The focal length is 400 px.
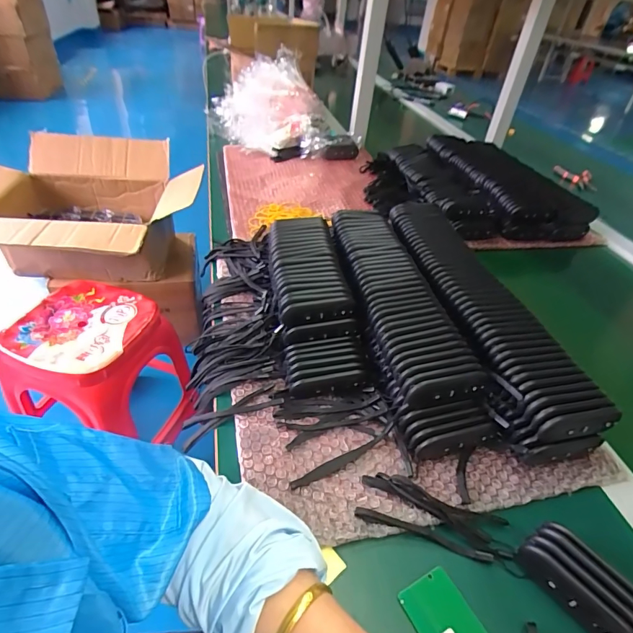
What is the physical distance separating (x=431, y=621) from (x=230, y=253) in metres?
0.57

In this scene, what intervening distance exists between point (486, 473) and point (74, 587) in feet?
1.24

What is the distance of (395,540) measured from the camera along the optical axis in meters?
0.37

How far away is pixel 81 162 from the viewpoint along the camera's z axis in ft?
4.59

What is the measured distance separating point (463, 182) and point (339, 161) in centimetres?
32.2

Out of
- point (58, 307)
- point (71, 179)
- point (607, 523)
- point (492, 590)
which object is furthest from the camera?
point (71, 179)

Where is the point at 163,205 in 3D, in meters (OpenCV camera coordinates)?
(-0.529, -0.385, 1.396)

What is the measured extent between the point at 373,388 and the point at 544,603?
24.6 centimetres

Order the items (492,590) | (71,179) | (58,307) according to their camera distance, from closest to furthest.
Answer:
(492,590) → (58,307) → (71,179)

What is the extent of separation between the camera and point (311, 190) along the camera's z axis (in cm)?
93.4

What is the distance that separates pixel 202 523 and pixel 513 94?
1397 millimetres

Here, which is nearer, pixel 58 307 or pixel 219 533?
pixel 219 533

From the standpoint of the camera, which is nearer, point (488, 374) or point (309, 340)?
point (488, 374)

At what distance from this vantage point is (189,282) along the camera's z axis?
4.429ft

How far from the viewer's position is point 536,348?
0.47 m

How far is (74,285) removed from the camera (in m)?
1.05

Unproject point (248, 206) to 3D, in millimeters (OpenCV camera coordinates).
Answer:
(-143, -232, 851)

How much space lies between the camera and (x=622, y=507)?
419 mm

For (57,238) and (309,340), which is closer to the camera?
(309,340)

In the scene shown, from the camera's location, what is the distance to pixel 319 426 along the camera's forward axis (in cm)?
45.7

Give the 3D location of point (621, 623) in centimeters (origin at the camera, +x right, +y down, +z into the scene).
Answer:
(23.5, 23.7, 31.2)

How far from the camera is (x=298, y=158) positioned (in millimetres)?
1069

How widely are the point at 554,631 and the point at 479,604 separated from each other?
0.191 ft
